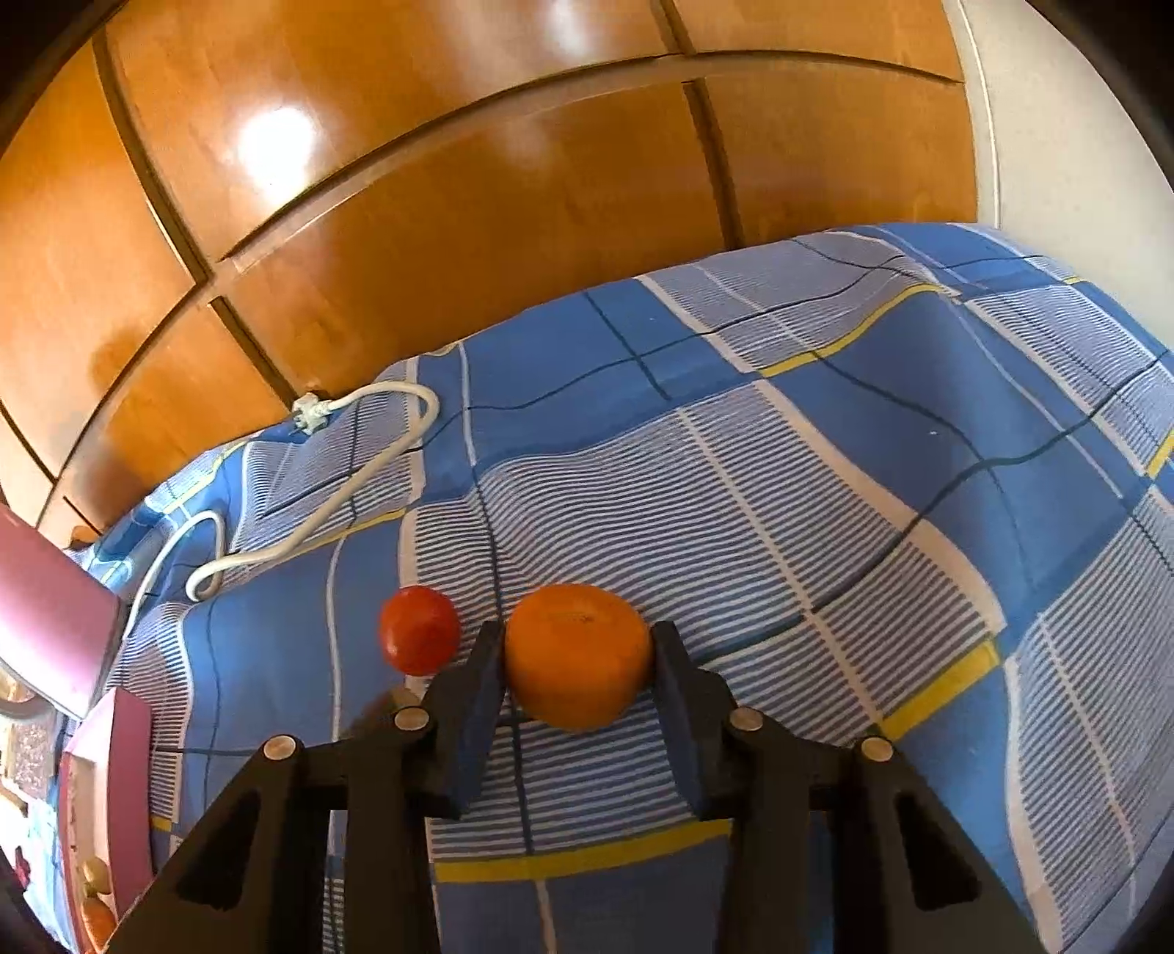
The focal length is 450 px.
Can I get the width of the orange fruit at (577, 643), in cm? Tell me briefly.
Best guess: 3.5cm.

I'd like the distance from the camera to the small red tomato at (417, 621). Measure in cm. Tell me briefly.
Its depth is about 13.6cm.

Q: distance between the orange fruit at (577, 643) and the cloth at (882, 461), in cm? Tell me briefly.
Estimated: 12.8cm.

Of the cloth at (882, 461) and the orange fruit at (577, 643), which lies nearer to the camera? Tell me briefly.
The nearer one is the orange fruit.

